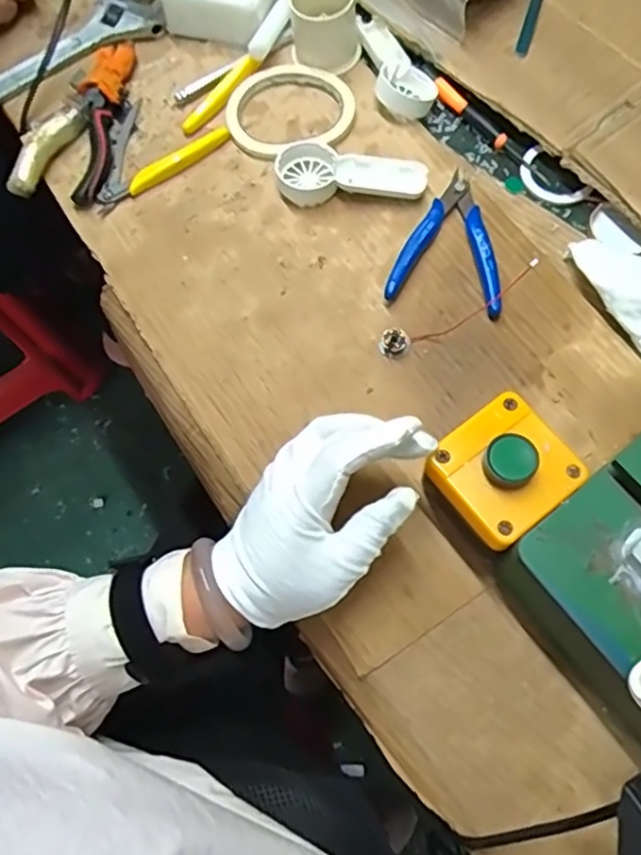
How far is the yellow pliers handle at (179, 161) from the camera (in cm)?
50.9
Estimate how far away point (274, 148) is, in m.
0.515
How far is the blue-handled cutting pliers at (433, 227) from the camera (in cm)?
47.2
